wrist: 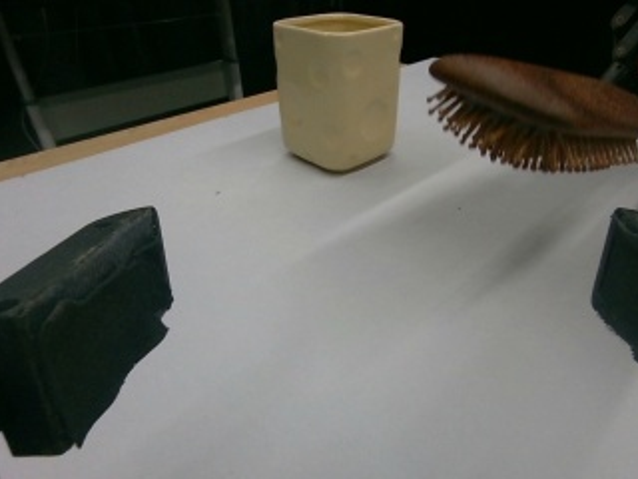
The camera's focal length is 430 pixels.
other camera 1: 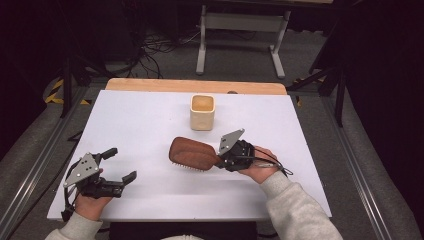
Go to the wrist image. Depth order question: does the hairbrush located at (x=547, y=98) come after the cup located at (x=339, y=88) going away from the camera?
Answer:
No
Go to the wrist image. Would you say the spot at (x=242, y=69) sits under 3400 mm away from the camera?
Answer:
Yes
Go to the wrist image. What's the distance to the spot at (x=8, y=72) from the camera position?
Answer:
I'd say 1405 mm.
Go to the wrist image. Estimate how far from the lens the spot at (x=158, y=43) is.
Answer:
About 1739 mm from the camera.
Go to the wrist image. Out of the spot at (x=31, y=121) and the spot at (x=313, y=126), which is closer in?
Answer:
It's the spot at (x=313, y=126).
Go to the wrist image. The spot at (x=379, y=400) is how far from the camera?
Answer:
Estimated at 188 mm.
